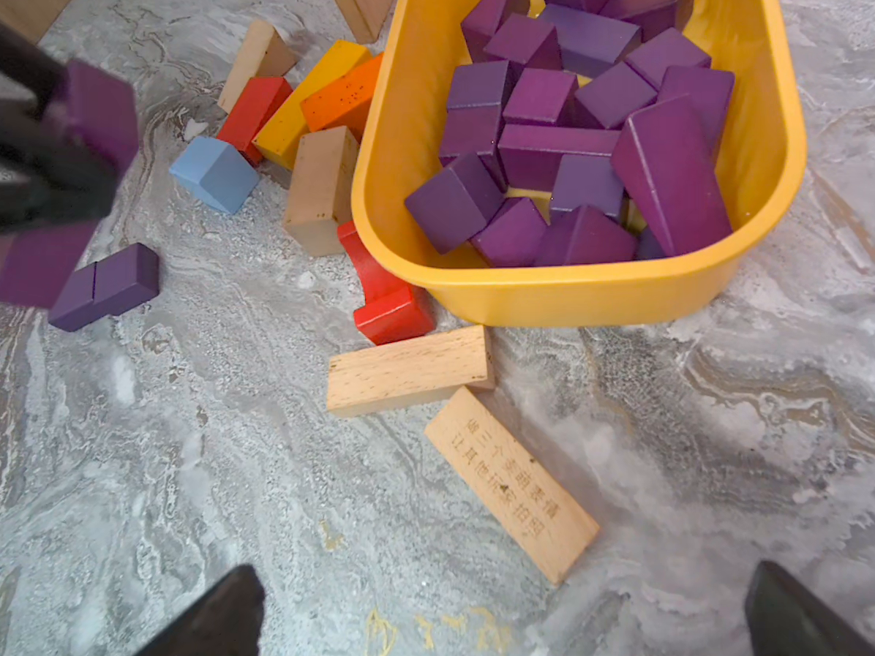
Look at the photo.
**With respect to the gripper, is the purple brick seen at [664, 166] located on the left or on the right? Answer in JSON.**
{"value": "right"}

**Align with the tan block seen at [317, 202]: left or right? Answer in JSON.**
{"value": "left"}

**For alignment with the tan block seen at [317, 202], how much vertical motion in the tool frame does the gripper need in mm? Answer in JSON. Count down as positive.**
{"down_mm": -22}

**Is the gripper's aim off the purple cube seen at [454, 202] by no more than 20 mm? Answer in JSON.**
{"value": false}

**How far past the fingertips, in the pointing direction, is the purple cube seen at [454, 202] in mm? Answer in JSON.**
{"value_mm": 152}

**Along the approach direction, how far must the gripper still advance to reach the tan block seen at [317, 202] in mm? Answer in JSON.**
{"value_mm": 186}

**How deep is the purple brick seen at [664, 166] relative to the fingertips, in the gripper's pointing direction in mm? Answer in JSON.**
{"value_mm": 132}

